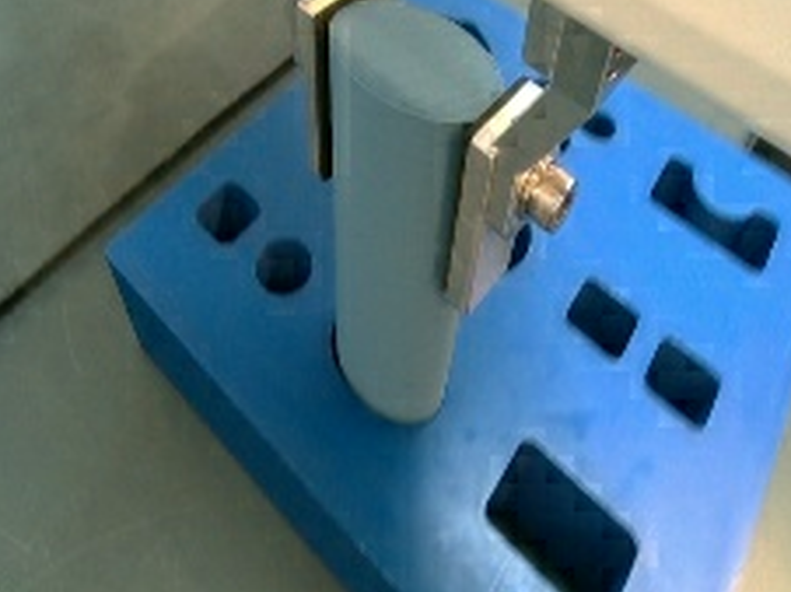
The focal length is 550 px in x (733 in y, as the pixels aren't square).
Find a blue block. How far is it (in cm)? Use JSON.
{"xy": [645, 359], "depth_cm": 20.4}
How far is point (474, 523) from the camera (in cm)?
17.3
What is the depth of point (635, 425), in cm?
19.2
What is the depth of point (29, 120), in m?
0.262
